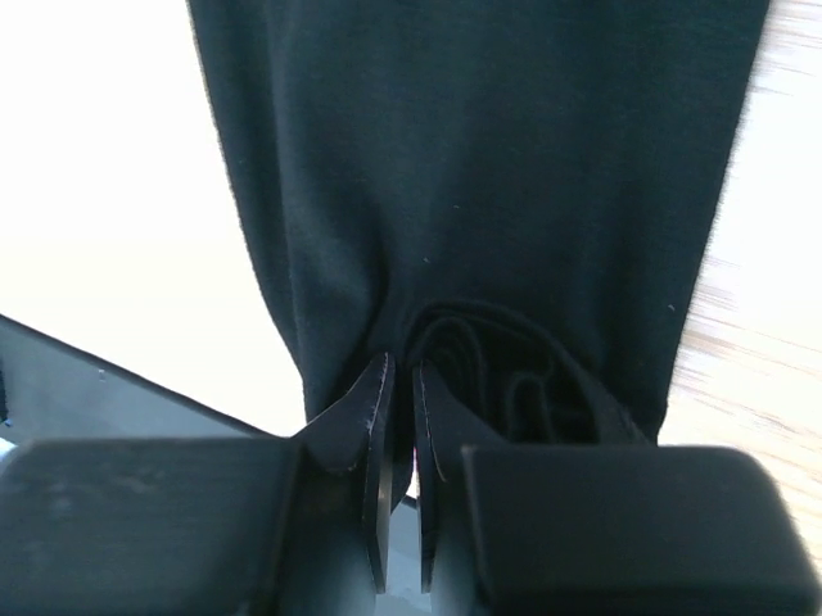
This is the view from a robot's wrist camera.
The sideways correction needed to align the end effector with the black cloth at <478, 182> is 19mm right.
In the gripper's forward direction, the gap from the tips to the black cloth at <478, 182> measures 23mm.
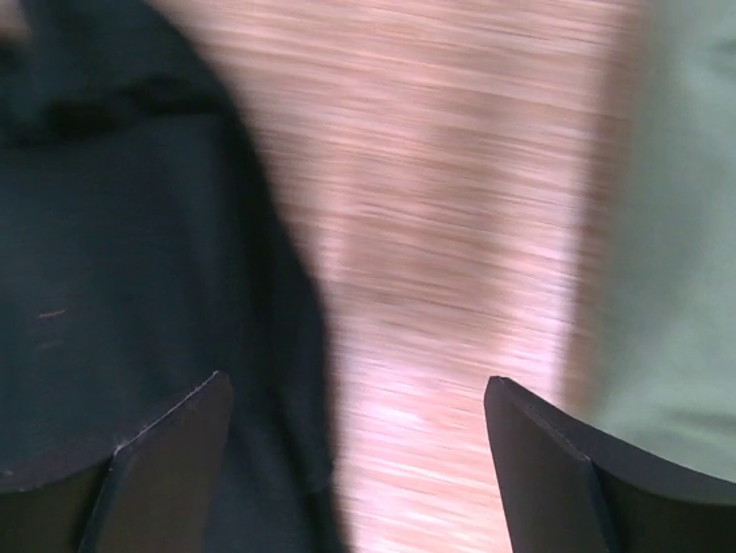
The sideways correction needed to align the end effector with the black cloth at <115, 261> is 83mm left.
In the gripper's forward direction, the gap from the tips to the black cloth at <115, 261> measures 49mm.
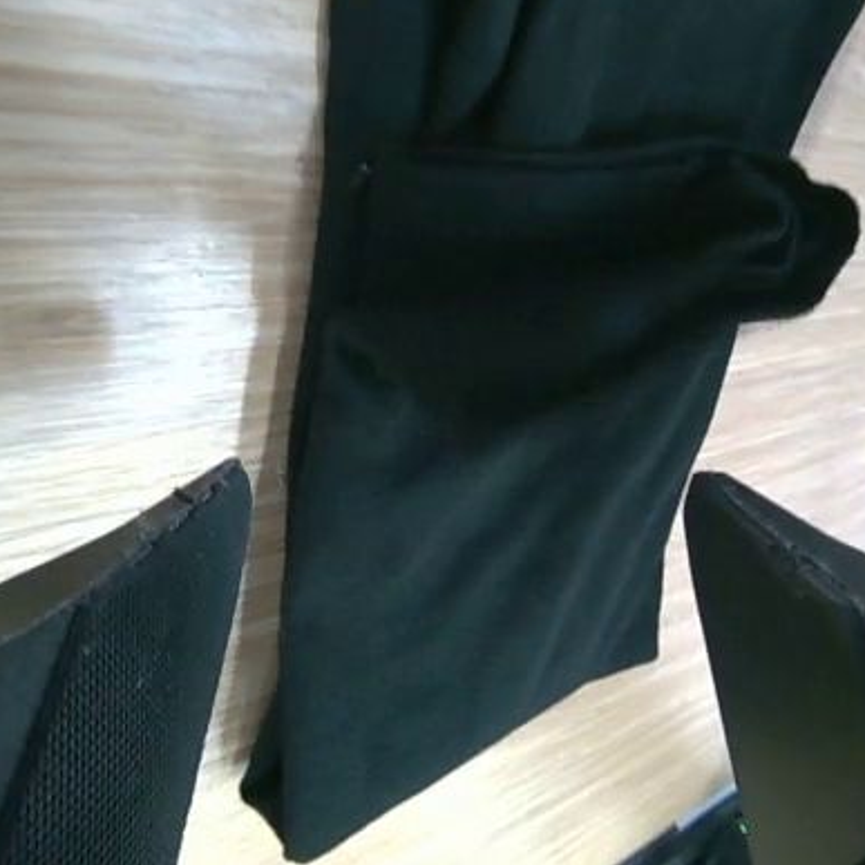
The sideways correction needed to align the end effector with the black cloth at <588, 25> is 24mm right.
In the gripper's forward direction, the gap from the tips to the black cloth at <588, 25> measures 88mm.
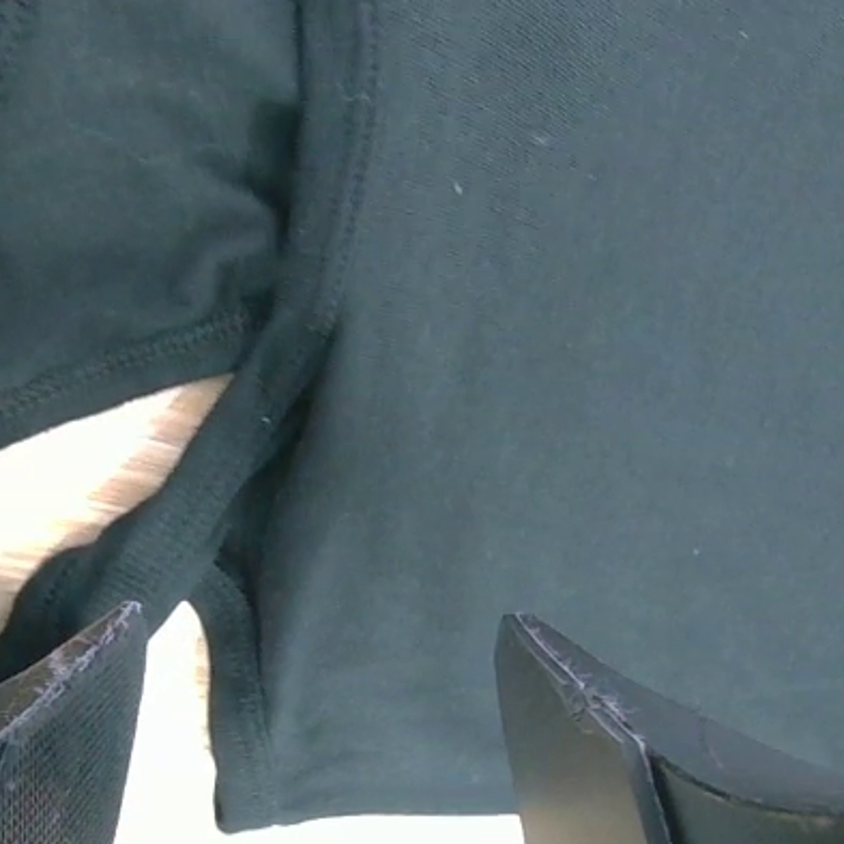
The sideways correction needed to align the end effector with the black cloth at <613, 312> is 72mm right.
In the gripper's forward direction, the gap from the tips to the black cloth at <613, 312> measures 94mm.
